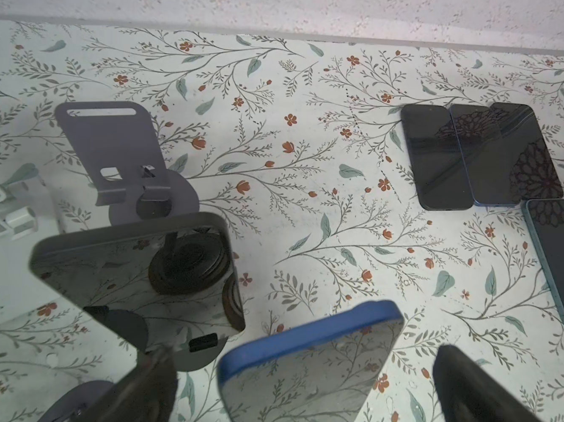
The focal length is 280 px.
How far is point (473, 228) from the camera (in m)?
0.34
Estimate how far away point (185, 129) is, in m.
0.33
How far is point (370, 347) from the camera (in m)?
0.12
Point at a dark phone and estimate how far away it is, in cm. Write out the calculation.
Pixel: (507, 156)
Edge pixels: (493, 103), (519, 200)
Size in the image = sqrt((519 - 493)**2 + (200 - 103)**2) = 100 px
Actual size ~ 14.2 cm
Distance from the camera = focal length * actual size / size in the image = 280 * 14.2 / 100 = 39.8 cm
